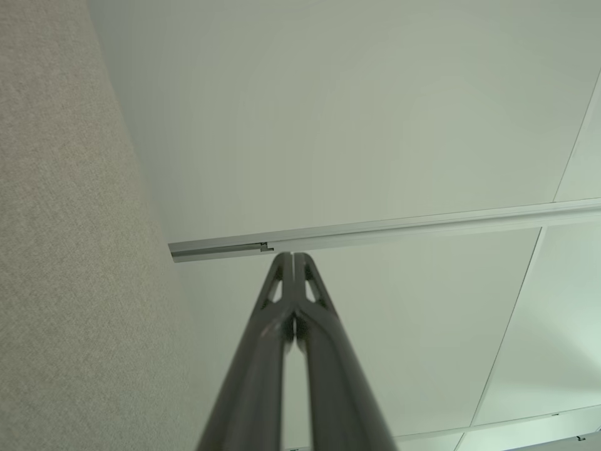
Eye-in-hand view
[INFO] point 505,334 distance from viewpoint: 1043 mm
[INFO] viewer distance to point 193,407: 419 mm
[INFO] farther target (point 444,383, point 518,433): point 518,433
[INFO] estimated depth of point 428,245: 845 mm
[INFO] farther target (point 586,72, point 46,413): point 586,72
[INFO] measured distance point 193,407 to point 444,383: 1067 mm
